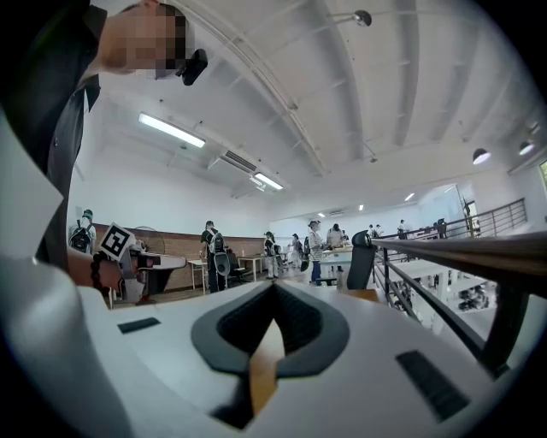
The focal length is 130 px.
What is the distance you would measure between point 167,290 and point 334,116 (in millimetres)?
5428

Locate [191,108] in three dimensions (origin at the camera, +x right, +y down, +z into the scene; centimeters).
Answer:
(-145.6, -193.1, 167.0)

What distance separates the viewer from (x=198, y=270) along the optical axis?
9.743ft

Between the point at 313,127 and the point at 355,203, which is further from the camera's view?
the point at 355,203

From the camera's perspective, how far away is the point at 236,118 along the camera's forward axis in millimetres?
2104

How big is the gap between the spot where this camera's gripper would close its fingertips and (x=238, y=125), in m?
2.960

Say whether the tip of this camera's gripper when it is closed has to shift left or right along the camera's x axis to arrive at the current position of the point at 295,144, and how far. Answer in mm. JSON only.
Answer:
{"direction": "right", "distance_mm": 564}

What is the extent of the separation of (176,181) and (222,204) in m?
1.492

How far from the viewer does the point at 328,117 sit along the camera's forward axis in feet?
7.443

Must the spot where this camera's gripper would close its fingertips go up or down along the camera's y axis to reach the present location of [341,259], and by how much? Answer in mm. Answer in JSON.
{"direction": "down", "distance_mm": 675}

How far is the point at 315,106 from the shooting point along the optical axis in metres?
2.030

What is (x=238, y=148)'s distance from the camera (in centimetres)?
282.9

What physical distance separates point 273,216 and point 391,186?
4353 mm

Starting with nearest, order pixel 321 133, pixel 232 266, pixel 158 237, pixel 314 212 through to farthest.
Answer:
pixel 158 237 < pixel 321 133 < pixel 232 266 < pixel 314 212

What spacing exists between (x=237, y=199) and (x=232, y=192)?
319 mm

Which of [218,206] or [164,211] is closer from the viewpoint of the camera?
[164,211]

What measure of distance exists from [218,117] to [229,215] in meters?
2.759

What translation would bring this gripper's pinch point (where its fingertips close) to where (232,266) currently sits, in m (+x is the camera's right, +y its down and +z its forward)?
(-1.116, 1.337, 3.191)

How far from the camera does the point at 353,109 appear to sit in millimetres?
1999

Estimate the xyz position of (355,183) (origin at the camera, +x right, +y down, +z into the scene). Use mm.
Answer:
(2654, -1044, 3684)

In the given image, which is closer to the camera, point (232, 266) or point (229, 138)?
point (229, 138)

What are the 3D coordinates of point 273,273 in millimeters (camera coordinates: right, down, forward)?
(29, 1887, 3998)

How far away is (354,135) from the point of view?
270.3cm

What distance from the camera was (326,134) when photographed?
107.64 inches

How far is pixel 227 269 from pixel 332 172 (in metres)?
4.309

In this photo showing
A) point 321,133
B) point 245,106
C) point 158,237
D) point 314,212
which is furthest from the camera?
point 314,212

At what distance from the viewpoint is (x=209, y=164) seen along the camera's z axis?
2.565m
